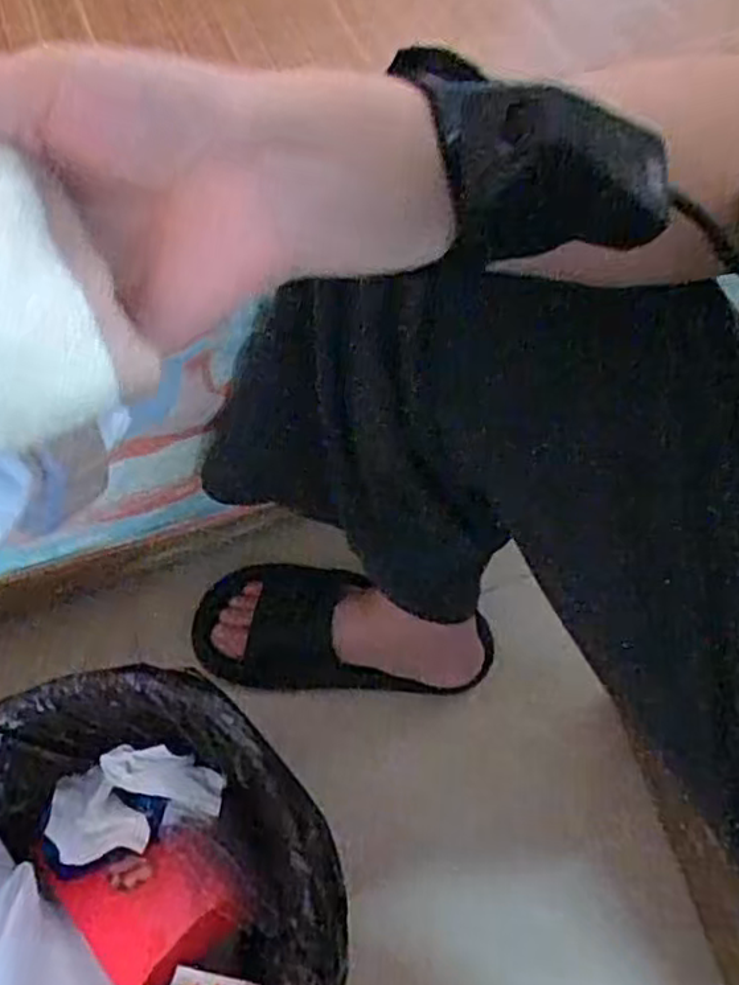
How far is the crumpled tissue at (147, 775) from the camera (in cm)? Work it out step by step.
Edge pixels: (52, 846), (214, 770)
True span ≈ 12.0 cm
Span in the image = sqrt((214 - 52)^2 + (846 - 770)^2) = 179 px
Focal length ≈ 800 px
Distance = focal length * true span / span in the image = 800 * 12.0 / 179 = 53.6 cm
